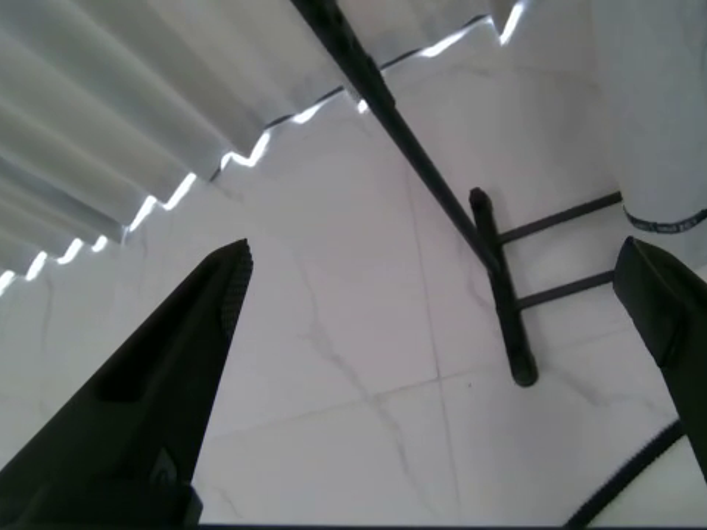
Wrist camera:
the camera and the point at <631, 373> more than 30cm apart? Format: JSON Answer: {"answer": true}
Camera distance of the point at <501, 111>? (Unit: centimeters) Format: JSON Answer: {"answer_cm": 106.8}
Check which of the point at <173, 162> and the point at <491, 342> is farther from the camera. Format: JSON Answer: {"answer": "point at <173, 162>"}
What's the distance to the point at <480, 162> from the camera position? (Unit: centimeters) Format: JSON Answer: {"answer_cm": 103.1}
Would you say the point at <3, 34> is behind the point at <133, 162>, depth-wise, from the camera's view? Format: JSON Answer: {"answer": false}
